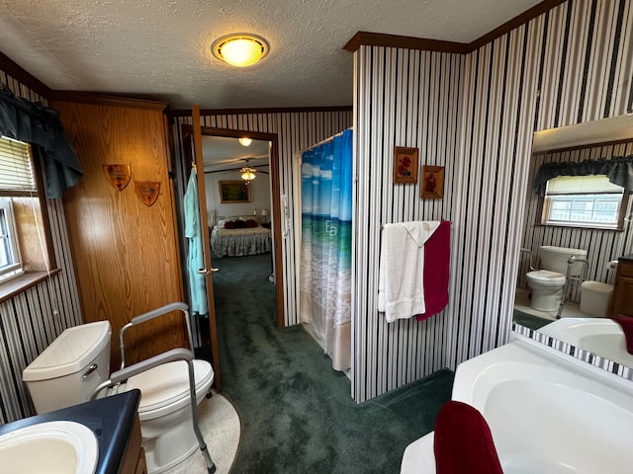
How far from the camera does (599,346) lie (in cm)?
122

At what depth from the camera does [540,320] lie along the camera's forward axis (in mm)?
1430

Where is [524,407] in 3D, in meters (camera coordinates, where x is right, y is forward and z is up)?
(0.97, 1.24, -0.80)

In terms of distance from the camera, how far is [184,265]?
2518 millimetres

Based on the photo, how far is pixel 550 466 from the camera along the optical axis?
3.76ft

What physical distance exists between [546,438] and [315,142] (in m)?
2.66

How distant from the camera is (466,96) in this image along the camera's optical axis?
1.69 metres

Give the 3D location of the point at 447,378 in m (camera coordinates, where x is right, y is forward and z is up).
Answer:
(0.99, 2.00, -1.07)

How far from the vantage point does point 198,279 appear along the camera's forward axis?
2.16 meters

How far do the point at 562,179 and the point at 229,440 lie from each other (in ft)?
7.67

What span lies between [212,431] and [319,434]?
67 centimetres

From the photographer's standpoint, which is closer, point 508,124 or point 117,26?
point 117,26

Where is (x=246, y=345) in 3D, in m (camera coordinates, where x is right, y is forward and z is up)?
(-0.68, 2.59, -1.06)

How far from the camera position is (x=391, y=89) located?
1.52m

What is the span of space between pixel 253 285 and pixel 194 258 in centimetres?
217

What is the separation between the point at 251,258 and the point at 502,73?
544cm

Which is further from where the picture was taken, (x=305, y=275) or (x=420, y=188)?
(x=305, y=275)

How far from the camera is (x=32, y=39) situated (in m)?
1.20

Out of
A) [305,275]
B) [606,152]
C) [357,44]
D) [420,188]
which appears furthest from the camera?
[305,275]

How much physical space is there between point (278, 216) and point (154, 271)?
124 cm

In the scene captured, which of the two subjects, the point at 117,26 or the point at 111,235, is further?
the point at 111,235

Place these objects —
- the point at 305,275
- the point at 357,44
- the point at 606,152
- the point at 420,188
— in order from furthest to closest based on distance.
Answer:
the point at 305,275 > the point at 420,188 > the point at 357,44 > the point at 606,152

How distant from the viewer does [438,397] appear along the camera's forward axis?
6.04ft
